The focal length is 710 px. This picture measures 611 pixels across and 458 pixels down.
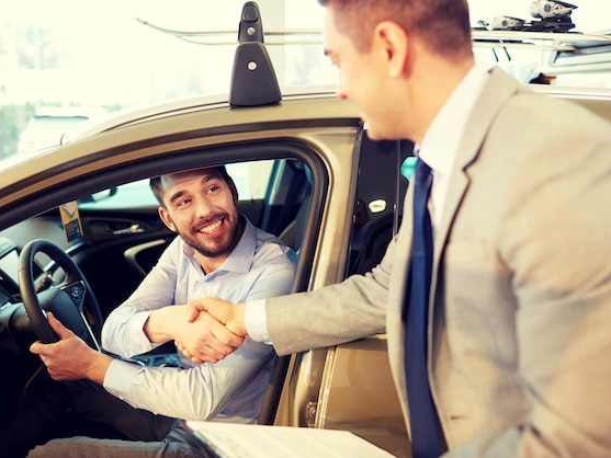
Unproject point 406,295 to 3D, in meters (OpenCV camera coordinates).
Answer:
(0.15, 0.10, 1.07)

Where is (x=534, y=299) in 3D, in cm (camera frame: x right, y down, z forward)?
(26, 8, 81)

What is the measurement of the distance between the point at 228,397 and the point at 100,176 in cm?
59

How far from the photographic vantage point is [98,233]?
3.04m

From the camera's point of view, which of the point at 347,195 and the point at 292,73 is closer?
the point at 347,195

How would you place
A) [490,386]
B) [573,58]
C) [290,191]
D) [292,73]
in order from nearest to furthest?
[490,386], [573,58], [290,191], [292,73]

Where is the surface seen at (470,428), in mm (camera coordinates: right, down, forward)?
(233, 283, 1001)

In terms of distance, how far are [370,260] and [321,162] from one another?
0.23 metres

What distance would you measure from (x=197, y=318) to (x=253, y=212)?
141 centimetres

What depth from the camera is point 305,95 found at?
1.59m

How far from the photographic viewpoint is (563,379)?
31.6 inches

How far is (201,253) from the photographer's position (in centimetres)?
188

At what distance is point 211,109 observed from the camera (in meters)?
1.55

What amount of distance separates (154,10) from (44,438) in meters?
4.70

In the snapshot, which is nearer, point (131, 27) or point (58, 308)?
point (58, 308)

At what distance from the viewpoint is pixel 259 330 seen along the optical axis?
4.73 ft

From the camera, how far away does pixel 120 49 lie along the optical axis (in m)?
6.18

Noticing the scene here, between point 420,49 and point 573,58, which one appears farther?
point 573,58

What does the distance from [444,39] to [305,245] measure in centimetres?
62

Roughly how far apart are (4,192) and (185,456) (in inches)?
27.1

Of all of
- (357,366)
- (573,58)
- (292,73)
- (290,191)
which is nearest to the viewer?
(357,366)

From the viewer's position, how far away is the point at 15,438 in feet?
6.04

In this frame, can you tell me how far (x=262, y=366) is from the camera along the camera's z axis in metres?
1.67
